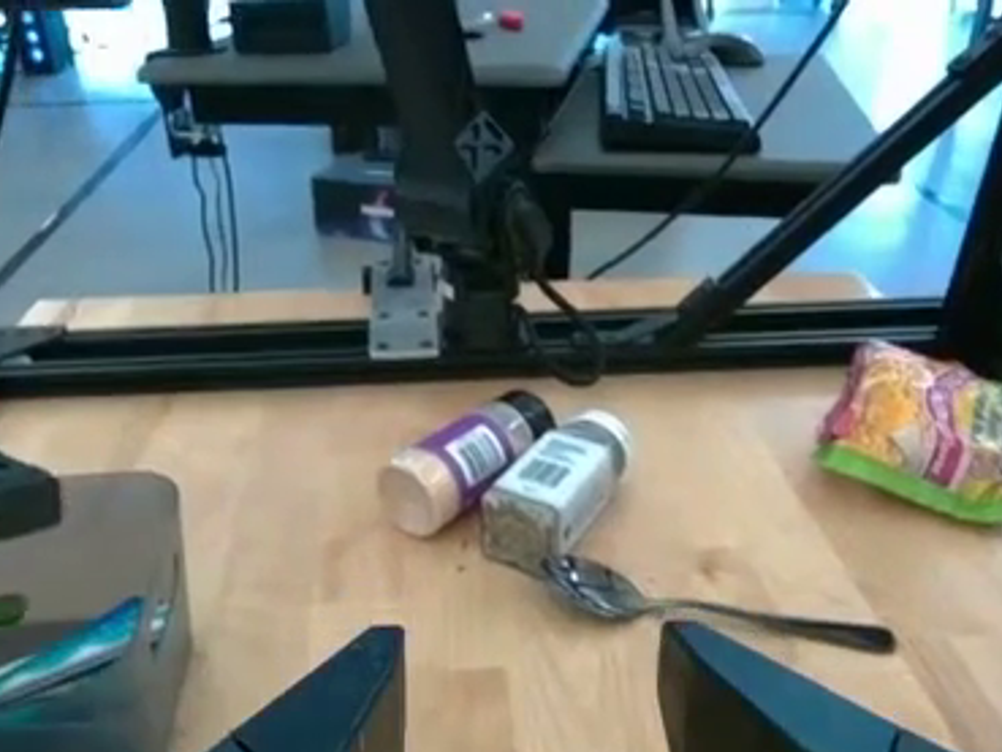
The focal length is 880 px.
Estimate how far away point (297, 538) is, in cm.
49.2
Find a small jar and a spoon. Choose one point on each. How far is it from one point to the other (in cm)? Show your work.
Small jar: pixel (549, 498), depth ≈ 44.7 cm
Spoon: pixel (585, 582), depth ≈ 43.7 cm
Gap in the image plane ≈ 4.5 cm
Depth gap = 44.7 - 43.7 = 1.0 cm
Straight-line distance = sqrt(gap in the image plane^2 + depth gap^2) = sqrt(4.5^2 + 1.0^2) = 4.6 cm
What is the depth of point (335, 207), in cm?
316.3
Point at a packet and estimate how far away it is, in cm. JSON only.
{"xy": [921, 433], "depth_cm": 49.9}
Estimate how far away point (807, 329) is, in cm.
67.0
